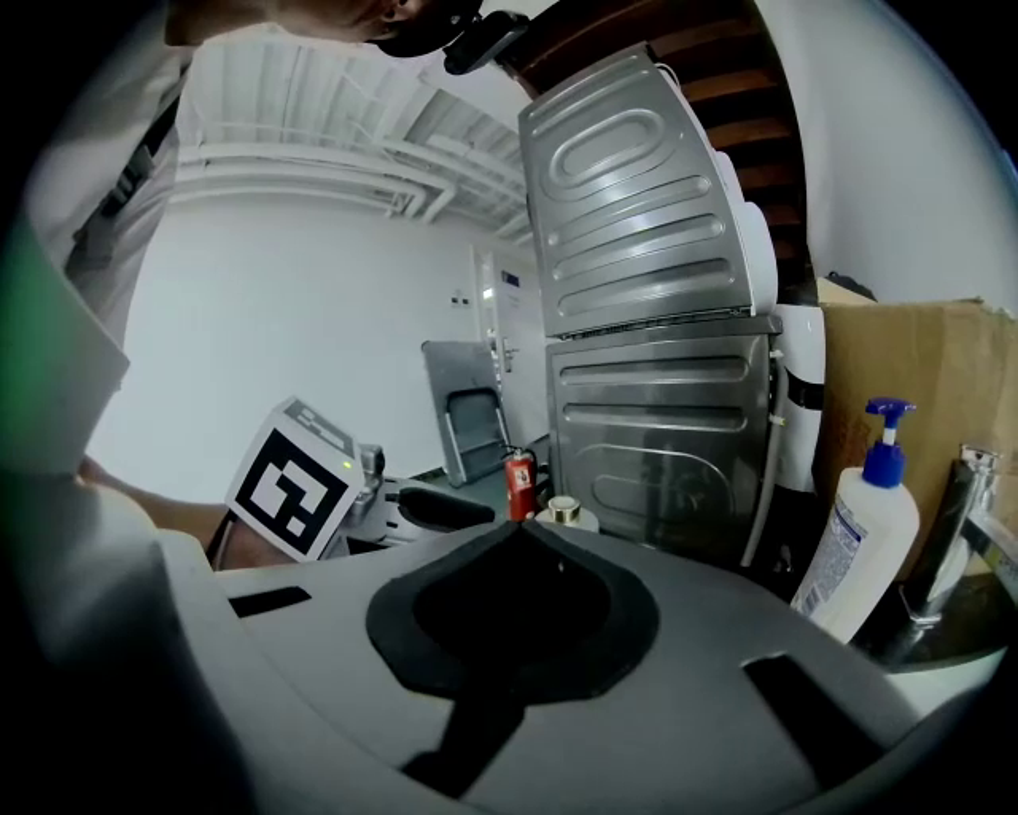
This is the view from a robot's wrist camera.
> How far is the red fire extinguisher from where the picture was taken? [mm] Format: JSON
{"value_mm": 994}
